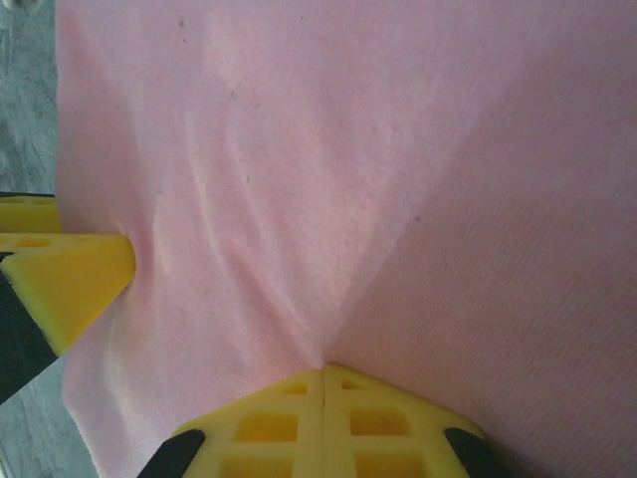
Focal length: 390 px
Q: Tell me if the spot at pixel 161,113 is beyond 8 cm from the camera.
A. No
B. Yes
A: B. Yes
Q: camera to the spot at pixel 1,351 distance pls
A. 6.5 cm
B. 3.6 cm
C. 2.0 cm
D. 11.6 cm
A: D. 11.6 cm
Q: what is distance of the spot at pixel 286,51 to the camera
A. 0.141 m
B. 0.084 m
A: B. 0.084 m
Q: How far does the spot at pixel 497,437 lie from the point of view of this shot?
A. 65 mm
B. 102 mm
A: A. 65 mm
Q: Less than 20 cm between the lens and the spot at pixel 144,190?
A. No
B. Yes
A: B. Yes
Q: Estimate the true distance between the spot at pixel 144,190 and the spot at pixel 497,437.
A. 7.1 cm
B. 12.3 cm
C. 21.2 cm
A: B. 12.3 cm
